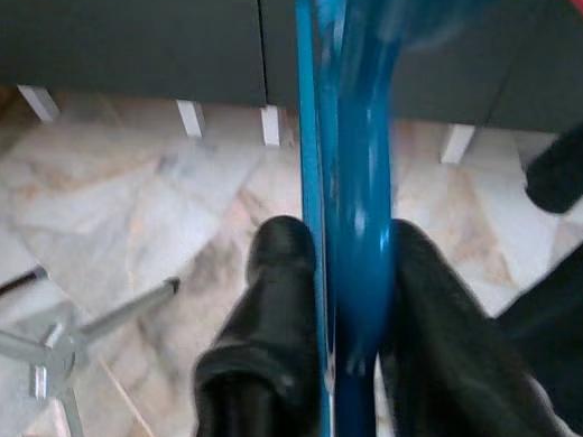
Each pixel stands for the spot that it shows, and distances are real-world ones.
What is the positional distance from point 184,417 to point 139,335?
6.79 inches

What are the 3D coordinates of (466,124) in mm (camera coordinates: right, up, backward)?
(302, 162, -790)

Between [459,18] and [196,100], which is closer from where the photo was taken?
[459,18]

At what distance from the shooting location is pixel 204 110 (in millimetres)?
1137

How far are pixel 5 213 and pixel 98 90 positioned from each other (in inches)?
14.74

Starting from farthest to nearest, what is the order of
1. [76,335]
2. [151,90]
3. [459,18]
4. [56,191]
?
1. [56,191]
2. [151,90]
3. [76,335]
4. [459,18]

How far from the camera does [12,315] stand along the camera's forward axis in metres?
0.85

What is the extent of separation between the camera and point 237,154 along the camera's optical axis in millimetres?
1065

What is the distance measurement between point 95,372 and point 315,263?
0.84 m

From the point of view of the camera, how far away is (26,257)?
914 mm

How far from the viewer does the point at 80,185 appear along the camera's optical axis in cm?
100.7

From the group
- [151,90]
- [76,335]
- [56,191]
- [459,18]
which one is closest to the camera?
[459,18]

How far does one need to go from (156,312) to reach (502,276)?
662 millimetres

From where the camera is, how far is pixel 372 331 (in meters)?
0.07

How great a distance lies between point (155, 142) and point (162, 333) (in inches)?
18.81

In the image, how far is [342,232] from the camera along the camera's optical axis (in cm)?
7.2

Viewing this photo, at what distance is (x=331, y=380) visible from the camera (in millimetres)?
80

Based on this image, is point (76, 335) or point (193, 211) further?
point (193, 211)

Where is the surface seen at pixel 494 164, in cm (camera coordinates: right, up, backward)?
(45.1, 12.1, -102.2)

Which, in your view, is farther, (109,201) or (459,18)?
(109,201)

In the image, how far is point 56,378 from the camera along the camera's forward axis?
1.600 ft

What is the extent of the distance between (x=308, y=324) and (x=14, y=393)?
922 mm

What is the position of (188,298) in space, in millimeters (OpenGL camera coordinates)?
(-199, -155, -867)
